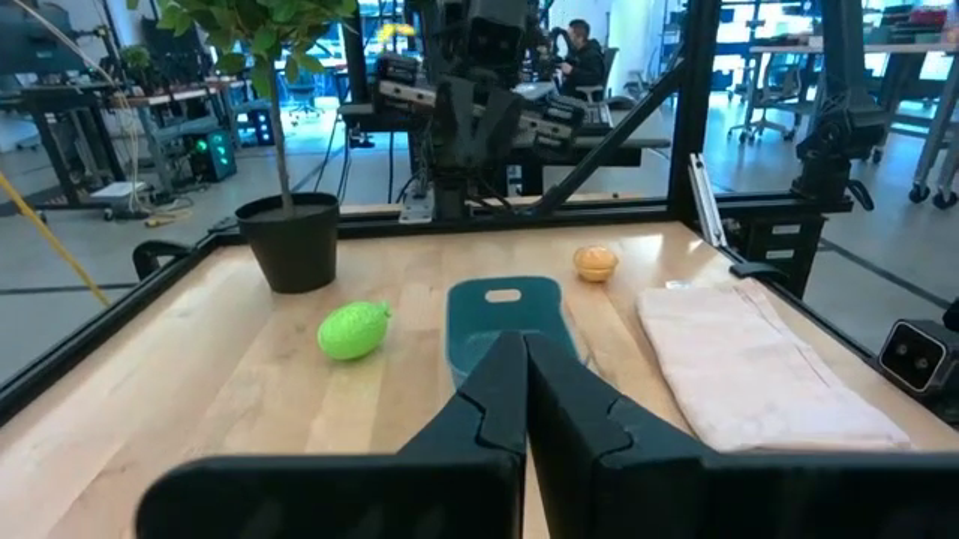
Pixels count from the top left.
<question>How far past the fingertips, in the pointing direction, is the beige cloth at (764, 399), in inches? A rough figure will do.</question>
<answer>~8 in</answer>
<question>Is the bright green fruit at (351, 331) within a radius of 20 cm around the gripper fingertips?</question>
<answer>No</answer>
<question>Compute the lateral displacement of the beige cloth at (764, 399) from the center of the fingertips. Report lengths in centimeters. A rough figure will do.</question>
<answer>Right by 20 cm</answer>
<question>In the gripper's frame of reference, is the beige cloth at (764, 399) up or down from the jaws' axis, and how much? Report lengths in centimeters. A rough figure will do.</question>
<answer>Down by 15 cm</answer>
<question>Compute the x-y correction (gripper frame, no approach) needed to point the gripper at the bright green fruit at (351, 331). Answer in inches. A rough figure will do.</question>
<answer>Left by 5 in, down by 6 in</answer>
